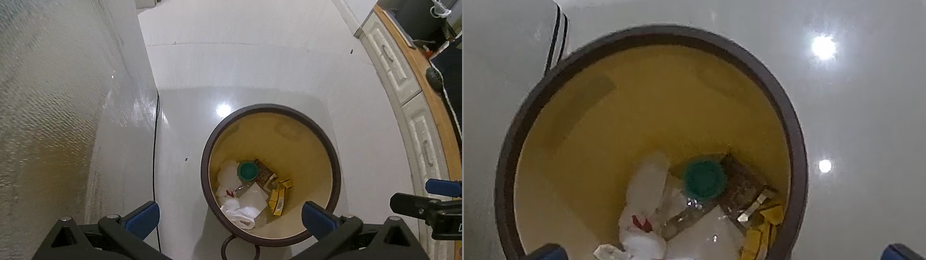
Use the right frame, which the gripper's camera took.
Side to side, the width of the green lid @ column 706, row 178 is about 5.4 cm.
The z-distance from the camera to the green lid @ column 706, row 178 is 57.9 cm.
